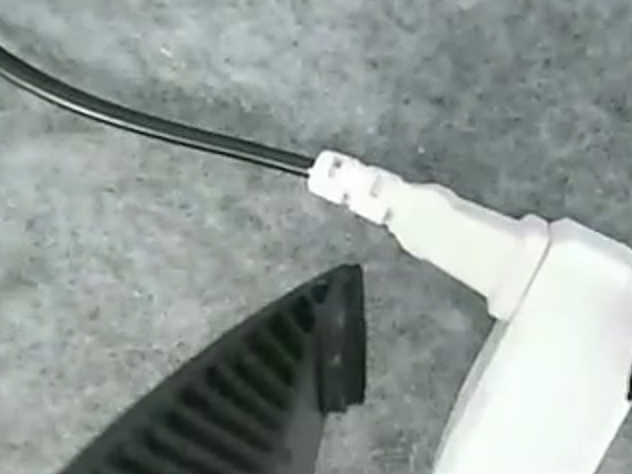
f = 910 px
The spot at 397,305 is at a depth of 159 millimeters.
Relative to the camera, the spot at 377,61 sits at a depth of 145 millimeters.
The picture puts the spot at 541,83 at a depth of 144 millimeters.
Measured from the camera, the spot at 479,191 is 151 millimeters away.
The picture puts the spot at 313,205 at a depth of 154 millimeters.
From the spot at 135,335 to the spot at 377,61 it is 64 millimeters.
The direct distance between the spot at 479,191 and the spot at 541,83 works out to 21 millimeters.
